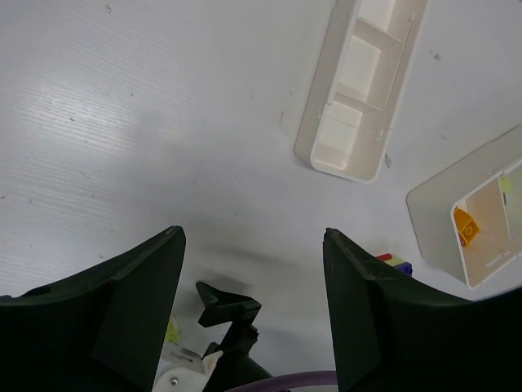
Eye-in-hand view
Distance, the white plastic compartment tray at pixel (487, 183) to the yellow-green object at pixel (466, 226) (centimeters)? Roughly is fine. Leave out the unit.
7
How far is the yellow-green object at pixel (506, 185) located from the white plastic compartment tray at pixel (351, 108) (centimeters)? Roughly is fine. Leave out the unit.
32
